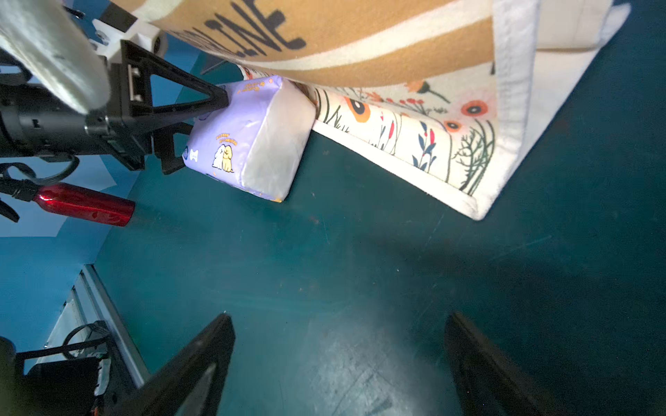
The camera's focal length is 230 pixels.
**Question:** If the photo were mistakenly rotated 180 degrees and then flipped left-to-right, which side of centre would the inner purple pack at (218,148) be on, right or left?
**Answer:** left

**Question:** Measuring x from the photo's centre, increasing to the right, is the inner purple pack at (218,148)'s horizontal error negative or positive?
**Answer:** negative

